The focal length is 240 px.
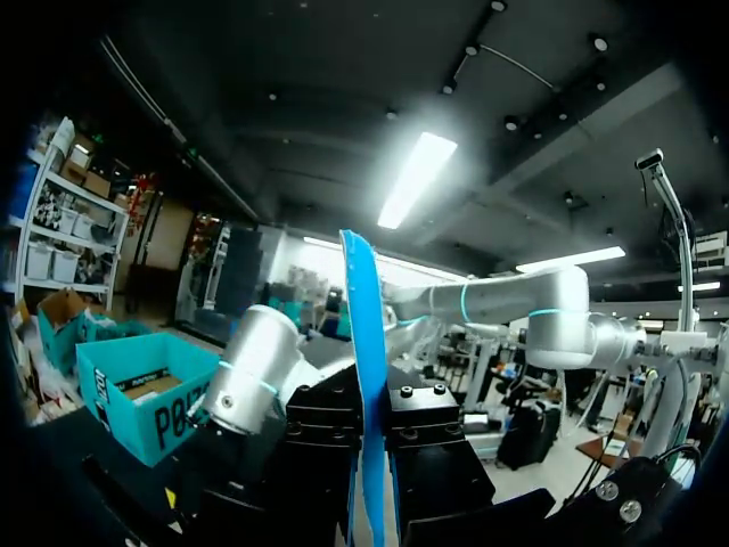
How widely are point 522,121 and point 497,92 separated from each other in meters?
0.35

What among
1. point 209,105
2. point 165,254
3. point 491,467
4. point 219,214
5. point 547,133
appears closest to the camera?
point 547,133

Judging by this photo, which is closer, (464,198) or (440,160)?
(440,160)

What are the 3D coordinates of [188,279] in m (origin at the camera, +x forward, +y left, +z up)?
(3.183, 3.056, 0.010)

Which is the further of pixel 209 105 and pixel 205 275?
pixel 205 275

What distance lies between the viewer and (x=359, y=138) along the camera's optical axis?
2.25 meters

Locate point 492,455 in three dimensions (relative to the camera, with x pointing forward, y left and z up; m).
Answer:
(1.467, -1.041, -1.501)

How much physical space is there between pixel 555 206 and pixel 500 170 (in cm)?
113.9

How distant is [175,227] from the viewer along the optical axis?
295.4 centimetres

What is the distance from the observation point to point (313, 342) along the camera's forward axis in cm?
208.2

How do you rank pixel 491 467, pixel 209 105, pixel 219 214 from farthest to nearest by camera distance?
pixel 219 214, pixel 209 105, pixel 491 467

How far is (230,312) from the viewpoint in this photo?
1662mm

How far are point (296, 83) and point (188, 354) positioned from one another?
7.429 ft

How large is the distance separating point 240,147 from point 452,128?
2.74 m

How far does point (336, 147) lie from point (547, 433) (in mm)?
3547

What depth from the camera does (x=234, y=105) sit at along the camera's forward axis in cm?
182.1

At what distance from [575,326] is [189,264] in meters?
4.48

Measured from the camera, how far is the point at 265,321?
1.066 feet

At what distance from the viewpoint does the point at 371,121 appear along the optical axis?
1.97m

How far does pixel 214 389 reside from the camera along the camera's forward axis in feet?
0.82

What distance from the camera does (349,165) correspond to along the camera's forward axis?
8.995ft

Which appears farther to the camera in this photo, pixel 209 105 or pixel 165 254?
pixel 165 254

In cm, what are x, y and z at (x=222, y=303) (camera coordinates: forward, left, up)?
(166.5, 119.2, -18.7)
